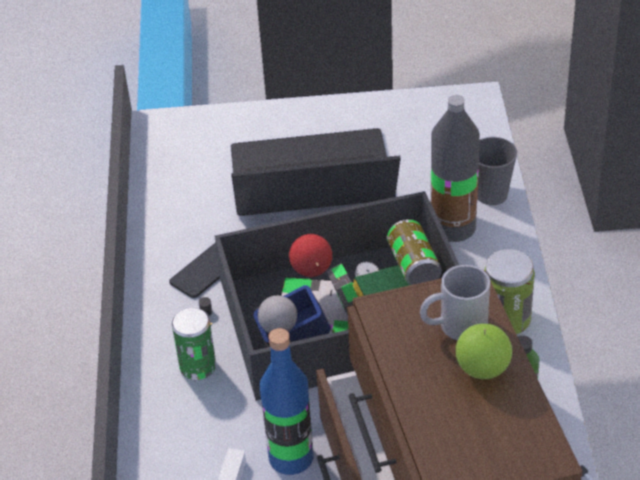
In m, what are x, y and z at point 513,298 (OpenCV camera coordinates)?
(0.335, 0.101, 2.499)

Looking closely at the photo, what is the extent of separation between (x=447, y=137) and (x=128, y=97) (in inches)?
30.98

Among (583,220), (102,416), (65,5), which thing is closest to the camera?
(102,416)

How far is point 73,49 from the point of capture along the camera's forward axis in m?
4.592

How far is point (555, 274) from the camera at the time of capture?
3.788m

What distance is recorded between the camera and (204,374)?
252.3cm

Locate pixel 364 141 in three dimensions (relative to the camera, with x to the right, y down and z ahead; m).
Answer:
(0.091, -0.201, 2.952)

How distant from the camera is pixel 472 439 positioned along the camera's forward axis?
2.074 meters

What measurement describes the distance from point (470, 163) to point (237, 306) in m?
0.503

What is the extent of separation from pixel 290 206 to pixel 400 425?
0.776 m

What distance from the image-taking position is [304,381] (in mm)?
2265

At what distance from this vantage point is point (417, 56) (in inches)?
176.45

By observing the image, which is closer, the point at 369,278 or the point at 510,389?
the point at 510,389

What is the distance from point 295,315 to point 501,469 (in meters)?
0.558

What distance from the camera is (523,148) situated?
13.616 feet

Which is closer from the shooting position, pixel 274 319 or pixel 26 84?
pixel 274 319

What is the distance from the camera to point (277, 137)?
2.993 meters
